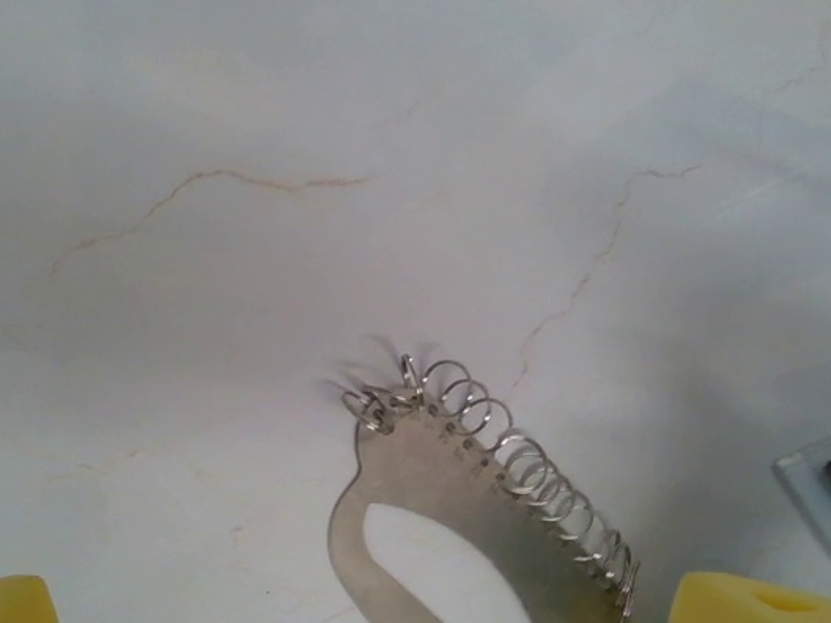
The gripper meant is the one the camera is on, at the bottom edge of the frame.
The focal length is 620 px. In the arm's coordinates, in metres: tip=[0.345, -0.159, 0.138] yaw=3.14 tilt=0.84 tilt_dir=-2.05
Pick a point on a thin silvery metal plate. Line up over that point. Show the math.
Thin silvery metal plate: pixel (419, 471)
Where the gripper would land: (193, 578)
Error right in the image ≈ 0.084 m
Error up in the image ≈ 0.037 m
Image right, in the arm's axes = (cos(yaw), sin(yaw)) = (cos(3.14), sin(3.14)) = (-1.000, 0.002)
Image up, in the arm's axes = (-sin(yaw), cos(yaw)) = (-0.002, -1.000)
Move = error right × image right + error up × image up = 0.084 × (-1.000, 0.002) + 0.037 × (-0.002, -1.000) = (-0.084, -0.037) m
Target = tip + move = (0.345, -0.159) + (-0.084, -0.037) = (0.261, -0.196) m
Distance to move = √((-0.084)² + (-0.037)²) = 0.092 m
Lined up already (within 0.02 m)? 0.092 ≥ 0.02, so no
